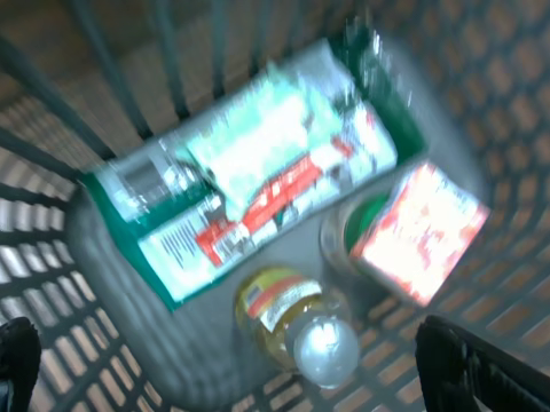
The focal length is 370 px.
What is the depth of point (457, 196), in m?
0.238
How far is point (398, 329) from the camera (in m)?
0.280
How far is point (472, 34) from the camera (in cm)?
28.4
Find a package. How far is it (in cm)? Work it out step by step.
Location: (424, 229)
Edges: (385, 282), (456, 187)
Span in the image = √((456 − 385)² + (282 − 187)²) = 119 px
True span ≈ 7.8 cm
Depth = focal length × true span ÷ span in the image = 370 × 7.8 ÷ 119 = 24.3 cm
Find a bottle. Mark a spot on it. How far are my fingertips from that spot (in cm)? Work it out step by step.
Where the fingertips would meet: pixel (226, 338), depth ≈ 9.5 cm
Bottle: pixel (293, 314), depth ≈ 19.1 cm
Forward = object depth − fingertip depth = 19.1 − 9.5 = 9.6 cm
Right of the fingertips ≈ 3.4 cm
Down from the fingertips ≈ 2.2 cm
Distance = √(forward² + right² + down²) = √(9.6² + 3.4² + 2.2²) = 10.4 cm
